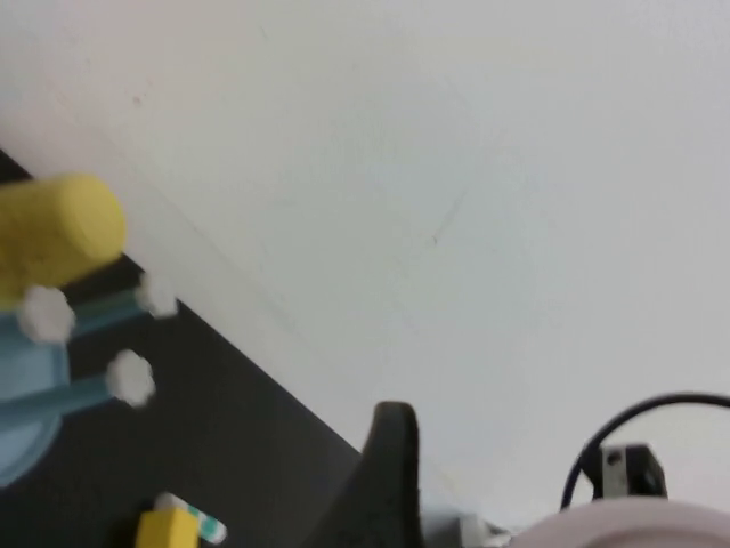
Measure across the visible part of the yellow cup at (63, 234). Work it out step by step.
Real span ≈ 6.8 cm
Endpoints: (63, 175), (63, 285)
Span in pixels = 285 - 175 = 110 px
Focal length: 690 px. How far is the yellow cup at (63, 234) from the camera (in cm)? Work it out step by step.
Distance = focal length · real span / span in pixels = 690 · 6.8 / 110 = 42.7 cm
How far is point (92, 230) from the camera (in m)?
0.417
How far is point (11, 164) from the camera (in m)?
0.565
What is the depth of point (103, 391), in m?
0.412
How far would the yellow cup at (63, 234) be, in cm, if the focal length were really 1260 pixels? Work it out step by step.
Distance = focal length · real span / span in pixels = 1260 · 6.8 / 110 = 77.9 cm
